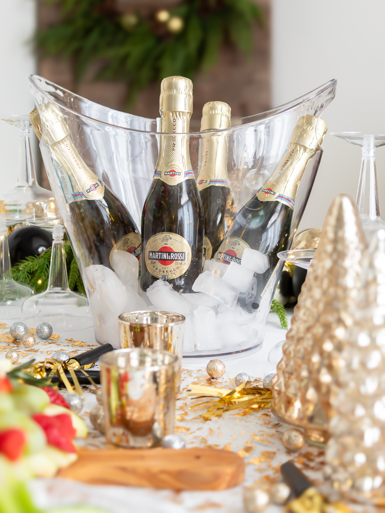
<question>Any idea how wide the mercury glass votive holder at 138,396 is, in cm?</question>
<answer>About 4.7 cm across.</answer>
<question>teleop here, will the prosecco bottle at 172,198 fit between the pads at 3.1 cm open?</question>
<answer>no</answer>
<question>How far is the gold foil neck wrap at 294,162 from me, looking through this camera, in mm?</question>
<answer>Its depth is about 665 mm.</answer>
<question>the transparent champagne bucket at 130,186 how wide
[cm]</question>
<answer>Approximately 28.9 cm.</answer>
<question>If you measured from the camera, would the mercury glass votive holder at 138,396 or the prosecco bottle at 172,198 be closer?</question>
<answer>The mercury glass votive holder is closest.</answer>
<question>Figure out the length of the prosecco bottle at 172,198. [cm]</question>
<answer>It measures roughly 19.4 cm.</answer>
